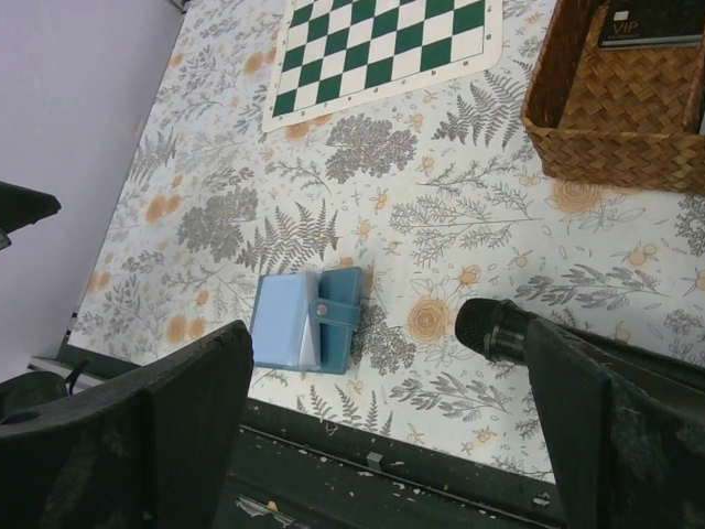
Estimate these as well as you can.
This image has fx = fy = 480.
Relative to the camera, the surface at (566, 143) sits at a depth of 331 millimeters.
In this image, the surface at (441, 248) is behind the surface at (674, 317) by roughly 126 millimeters.
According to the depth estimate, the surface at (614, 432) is 87 millimeters from the camera.
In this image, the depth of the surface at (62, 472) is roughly 67 millimeters.
